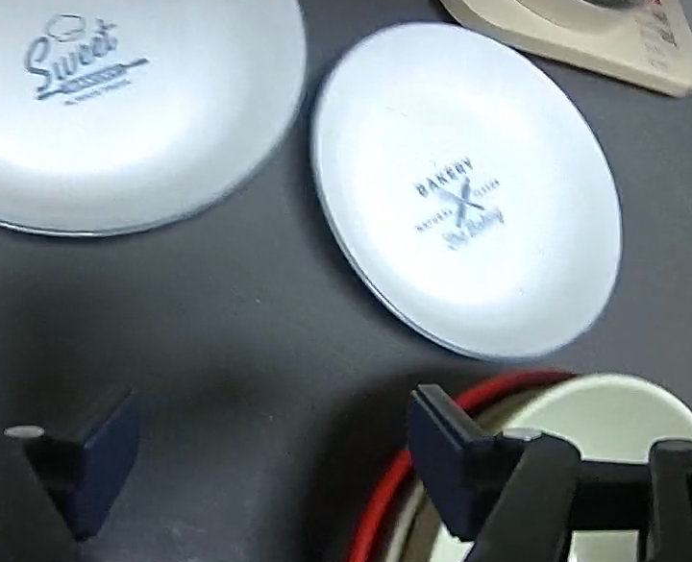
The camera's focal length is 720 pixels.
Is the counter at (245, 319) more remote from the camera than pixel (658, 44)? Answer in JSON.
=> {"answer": false}
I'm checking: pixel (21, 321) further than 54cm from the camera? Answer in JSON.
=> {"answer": false}
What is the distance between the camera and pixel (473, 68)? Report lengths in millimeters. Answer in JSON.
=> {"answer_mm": 371}
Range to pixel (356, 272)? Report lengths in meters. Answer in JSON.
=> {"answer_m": 0.306}
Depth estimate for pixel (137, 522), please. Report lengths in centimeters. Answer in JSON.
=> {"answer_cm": 26.2}
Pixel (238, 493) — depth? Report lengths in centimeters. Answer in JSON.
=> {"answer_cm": 28.1}
